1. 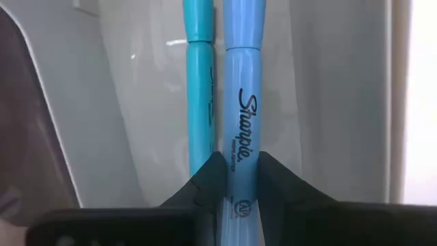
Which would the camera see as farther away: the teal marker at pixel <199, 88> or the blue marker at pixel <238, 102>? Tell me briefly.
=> That would be the teal marker.
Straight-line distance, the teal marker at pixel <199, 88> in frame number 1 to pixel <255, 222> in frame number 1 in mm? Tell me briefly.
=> Looks like 75 millimeters.
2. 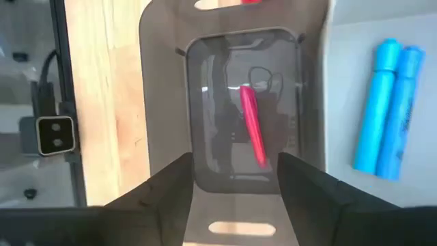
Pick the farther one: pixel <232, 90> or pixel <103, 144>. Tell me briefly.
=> That's pixel <103, 144>.
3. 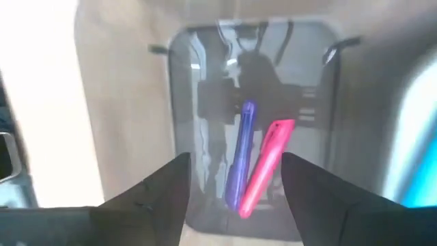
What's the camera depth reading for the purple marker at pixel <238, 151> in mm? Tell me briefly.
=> Roughly 172 millimeters.
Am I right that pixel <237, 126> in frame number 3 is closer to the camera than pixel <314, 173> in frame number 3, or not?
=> No
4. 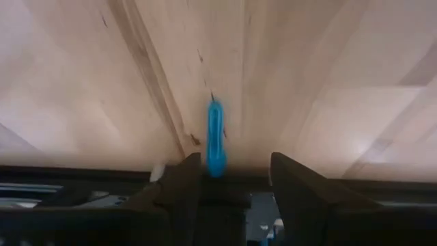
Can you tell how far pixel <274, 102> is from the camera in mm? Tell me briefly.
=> Estimated at 130 millimeters.
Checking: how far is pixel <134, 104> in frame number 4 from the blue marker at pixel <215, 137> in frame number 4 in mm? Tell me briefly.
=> ~57 millimeters
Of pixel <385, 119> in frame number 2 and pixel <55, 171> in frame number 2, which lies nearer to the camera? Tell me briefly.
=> The closer one is pixel <385, 119> in frame number 2.
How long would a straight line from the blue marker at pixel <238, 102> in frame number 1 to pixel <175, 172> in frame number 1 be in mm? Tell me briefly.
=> Straight line: 97 millimeters.
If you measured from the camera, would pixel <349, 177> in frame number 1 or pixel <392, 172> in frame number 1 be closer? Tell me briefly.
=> Should be pixel <392, 172> in frame number 1.
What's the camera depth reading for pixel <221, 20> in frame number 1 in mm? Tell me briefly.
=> Around 137 millimeters.
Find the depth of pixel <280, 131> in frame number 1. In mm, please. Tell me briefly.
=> Depth: 150 millimeters.
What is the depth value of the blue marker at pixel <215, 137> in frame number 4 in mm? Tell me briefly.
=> Somewhere near 153 millimeters.
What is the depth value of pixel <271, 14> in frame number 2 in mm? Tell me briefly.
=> Close to 218 millimeters.
